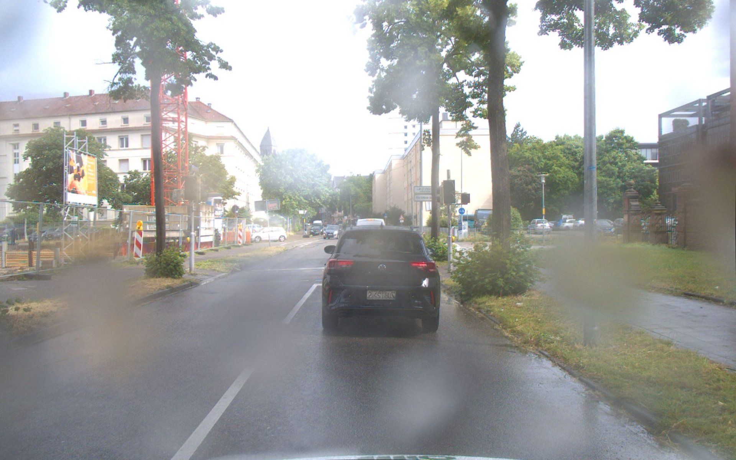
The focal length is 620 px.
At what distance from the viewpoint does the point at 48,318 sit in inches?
390

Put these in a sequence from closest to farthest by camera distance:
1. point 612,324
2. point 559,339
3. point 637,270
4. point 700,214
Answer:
point 559,339, point 612,324, point 637,270, point 700,214

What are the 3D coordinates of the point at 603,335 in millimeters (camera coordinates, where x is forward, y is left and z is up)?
(7894, -2927, -1326)

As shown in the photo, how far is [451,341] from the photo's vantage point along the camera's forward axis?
8551 mm

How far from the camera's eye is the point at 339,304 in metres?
8.63

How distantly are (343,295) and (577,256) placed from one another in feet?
54.8

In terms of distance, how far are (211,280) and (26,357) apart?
11.4 meters

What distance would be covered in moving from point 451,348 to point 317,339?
1.85 m

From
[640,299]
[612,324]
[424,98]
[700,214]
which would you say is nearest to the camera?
[612,324]

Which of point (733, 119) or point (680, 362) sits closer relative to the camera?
point (680, 362)

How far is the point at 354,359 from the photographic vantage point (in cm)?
848

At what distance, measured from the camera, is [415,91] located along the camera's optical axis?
25431 mm

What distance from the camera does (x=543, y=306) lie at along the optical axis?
35.7 feet

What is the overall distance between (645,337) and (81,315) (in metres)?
8.88

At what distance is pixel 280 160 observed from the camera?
7881cm

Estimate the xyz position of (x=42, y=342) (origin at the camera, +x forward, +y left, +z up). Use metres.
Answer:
(8.90, 4.76, -1.59)

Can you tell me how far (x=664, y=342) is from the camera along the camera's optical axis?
24.8 ft

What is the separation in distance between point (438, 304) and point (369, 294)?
99 centimetres

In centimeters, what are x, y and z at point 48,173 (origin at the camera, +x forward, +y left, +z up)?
(5722, 3008, 465)

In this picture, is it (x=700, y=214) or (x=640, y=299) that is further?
(x=700, y=214)

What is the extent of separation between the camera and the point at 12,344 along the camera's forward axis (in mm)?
8248

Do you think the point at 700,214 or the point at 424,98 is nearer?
the point at 424,98

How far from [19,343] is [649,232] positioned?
30566 mm
